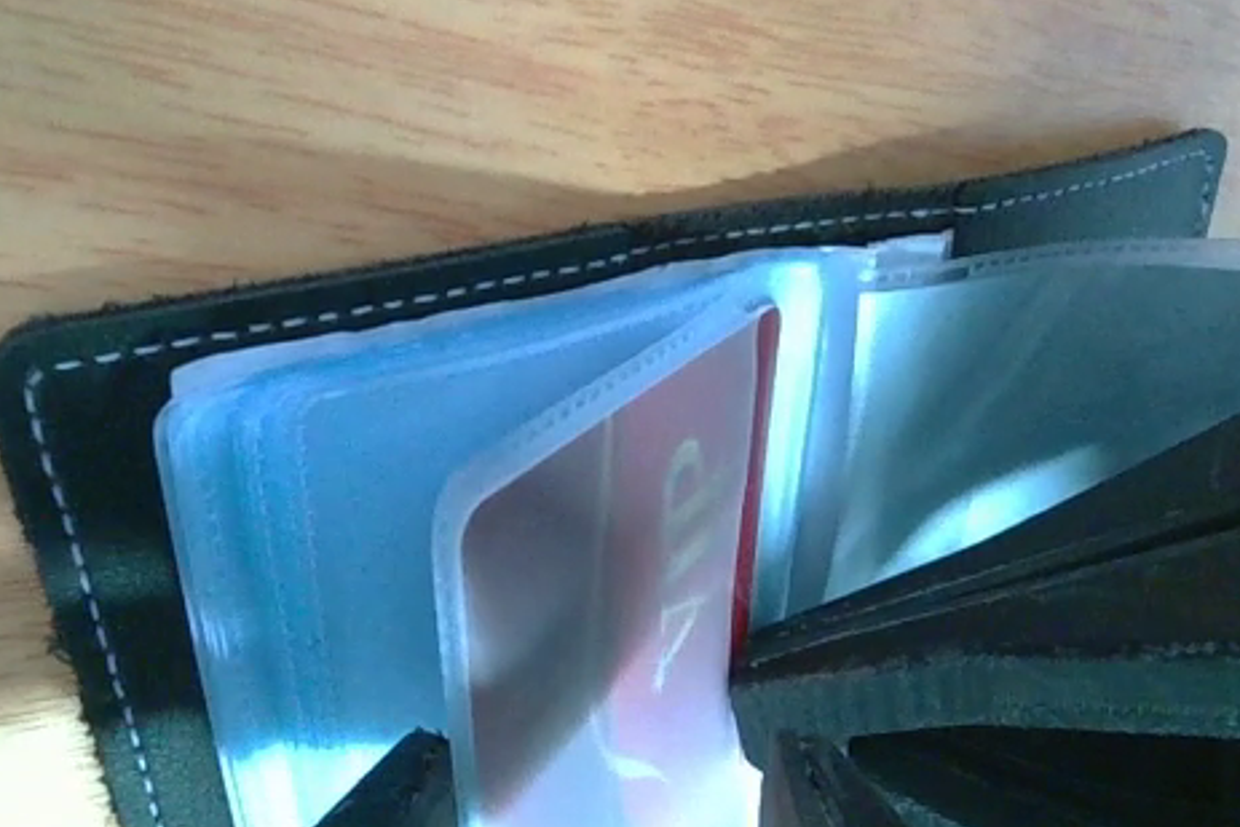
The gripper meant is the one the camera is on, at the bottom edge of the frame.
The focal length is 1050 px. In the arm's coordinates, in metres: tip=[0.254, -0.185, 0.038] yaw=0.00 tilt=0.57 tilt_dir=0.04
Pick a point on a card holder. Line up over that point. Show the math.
Card holder: at (79, 386)
Spot straight below the gripper: (569, 734)
Error right in the image ≈ -0.035 m
Error up in the image ≈ 0.038 m
Image right, in the arm's axes = (cos(yaw), sin(yaw)) = (cos(0.00), sin(0.00)) = (1.000, 0.000)
Image up, in the arm's axes = (-sin(yaw), cos(yaw)) = (0.000, 1.000)
Move = error right · image right + error up · image up = -0.035 · (1.000, 0.000) + 0.038 · (0.000, 1.000) = (-0.035, 0.038) m
New position = tip + move = (0.254, -0.185) + (-0.035, 0.038) = (0.219, -0.147) m
Length of the move = √((-0.035)² + 0.038²) = 0.052 m
Lined up before the move (within 0.02 m)? 0.052 ≥ 0.02, so no
